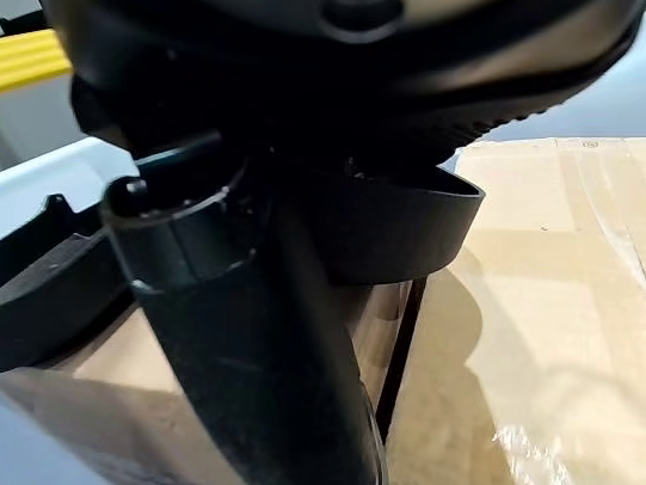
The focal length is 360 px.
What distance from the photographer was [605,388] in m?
0.112

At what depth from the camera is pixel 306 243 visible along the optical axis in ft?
0.218

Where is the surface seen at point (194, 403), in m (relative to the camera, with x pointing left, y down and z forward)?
(0.023, 0.029, 0.066)

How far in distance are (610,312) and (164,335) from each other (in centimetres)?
15.7

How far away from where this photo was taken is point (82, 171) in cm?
33.8

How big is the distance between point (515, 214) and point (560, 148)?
9.4 centimetres

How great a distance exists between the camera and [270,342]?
61 mm

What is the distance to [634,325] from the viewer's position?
0.129m

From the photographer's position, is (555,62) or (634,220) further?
(634,220)

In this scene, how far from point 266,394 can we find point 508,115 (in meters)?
0.064

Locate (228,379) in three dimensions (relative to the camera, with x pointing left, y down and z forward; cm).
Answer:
(1.6, 2.4, 6.3)

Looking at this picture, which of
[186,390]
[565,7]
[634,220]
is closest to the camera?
[565,7]

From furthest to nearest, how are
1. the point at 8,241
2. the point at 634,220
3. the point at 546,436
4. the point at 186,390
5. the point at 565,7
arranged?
the point at 8,241 > the point at 634,220 > the point at 546,436 > the point at 186,390 > the point at 565,7

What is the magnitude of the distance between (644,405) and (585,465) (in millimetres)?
30

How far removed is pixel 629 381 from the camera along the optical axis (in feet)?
0.368

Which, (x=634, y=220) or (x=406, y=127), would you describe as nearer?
(x=406, y=127)

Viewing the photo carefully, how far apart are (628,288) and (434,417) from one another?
0.327 feet

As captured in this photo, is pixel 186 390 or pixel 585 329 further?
pixel 585 329

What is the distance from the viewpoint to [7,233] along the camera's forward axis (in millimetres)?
280

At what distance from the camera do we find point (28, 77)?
19.66 inches

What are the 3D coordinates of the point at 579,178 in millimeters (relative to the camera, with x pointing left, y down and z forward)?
(-158, -39, 219)

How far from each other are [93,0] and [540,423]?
141mm

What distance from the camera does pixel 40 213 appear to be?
0.298m
